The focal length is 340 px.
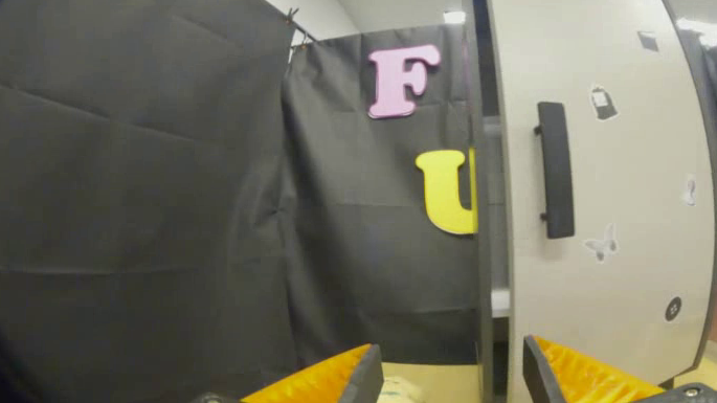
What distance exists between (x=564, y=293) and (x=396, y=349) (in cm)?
94.0

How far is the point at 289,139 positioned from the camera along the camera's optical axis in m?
1.339

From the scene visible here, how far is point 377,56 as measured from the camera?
1348 millimetres

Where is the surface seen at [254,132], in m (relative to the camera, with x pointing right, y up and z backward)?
(-0.404, 0.282, -1.214)

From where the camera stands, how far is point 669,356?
27.8cm

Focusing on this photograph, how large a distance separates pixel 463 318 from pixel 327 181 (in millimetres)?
739

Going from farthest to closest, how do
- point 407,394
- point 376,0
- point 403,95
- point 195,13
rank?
point 376,0
point 403,95
point 195,13
point 407,394

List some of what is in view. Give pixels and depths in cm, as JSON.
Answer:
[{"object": "cabinet door", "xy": [612, 184], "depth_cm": 28.8}]

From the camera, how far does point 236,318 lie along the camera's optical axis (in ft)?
3.243

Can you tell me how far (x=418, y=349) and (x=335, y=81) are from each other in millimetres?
1244

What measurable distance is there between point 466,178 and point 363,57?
0.768 metres

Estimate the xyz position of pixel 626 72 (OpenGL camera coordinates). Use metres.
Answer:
(0.330, 0.183, -0.292)

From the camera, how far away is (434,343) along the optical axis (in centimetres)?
105.0

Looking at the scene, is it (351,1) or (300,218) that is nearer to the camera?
(300,218)

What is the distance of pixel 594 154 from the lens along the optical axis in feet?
0.949

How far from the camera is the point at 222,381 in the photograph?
0.858 meters

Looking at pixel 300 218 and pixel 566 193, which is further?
pixel 300 218

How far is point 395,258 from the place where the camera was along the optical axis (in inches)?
44.82
